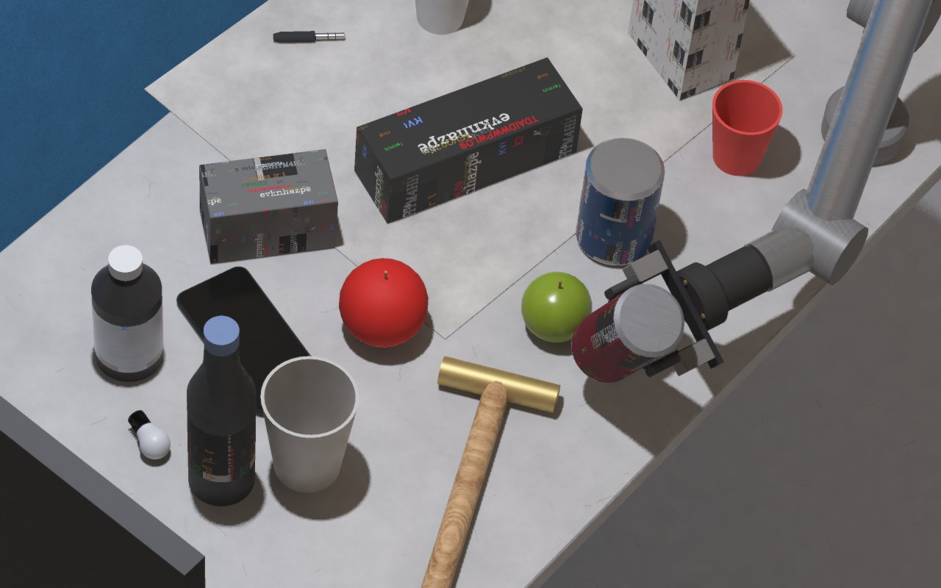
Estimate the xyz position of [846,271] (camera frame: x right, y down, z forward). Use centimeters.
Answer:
(34.7, -2.1, 289.1)

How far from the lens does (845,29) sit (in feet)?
10.413

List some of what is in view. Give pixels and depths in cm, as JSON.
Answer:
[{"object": "plug", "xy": [305, 36], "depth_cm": 310.8}, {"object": "hammer", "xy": [478, 450], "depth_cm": 281.7}]

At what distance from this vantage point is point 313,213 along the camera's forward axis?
2.919 metres

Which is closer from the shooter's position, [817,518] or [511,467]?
[511,467]

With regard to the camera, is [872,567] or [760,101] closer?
[760,101]

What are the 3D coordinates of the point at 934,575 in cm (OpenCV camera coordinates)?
(58.0, 35.2, 391.1)

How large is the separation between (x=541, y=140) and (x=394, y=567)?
47.6cm

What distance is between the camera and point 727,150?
9.907 feet

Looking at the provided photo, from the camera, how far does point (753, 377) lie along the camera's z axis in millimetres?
4070

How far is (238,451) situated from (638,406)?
0.391 meters

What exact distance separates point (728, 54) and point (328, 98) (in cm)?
39.6

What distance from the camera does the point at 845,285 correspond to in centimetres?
416.7

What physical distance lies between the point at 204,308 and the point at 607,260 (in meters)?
0.385

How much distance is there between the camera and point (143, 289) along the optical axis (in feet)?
9.127

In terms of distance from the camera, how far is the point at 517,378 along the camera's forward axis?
2.865 m

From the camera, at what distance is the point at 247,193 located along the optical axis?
9.547ft

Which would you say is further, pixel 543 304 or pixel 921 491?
pixel 921 491
